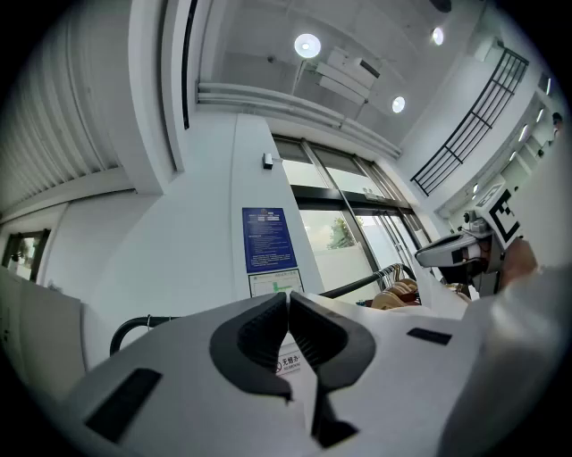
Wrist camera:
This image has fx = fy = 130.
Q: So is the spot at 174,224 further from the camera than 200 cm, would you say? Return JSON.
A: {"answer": false}
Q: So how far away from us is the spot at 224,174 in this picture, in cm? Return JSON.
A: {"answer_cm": 104.5}
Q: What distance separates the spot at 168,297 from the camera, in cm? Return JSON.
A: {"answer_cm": 50.2}
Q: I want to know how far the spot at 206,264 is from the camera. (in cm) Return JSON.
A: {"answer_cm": 65.1}
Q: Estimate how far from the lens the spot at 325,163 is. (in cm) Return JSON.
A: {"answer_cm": 270.5}
